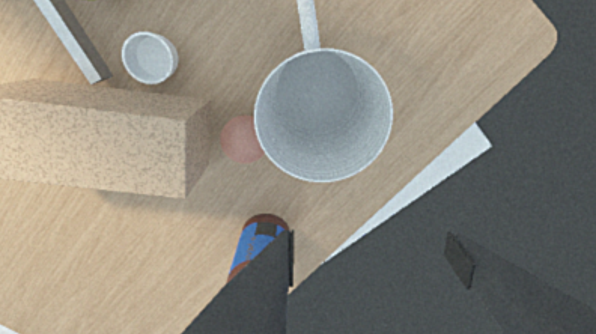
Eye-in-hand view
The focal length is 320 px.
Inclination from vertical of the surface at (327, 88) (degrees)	90°
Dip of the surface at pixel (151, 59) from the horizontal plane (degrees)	0°
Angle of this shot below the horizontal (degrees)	65°
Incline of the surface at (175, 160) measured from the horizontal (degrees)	0°
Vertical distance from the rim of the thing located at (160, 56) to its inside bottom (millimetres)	16 mm
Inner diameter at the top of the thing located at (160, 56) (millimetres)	38 mm
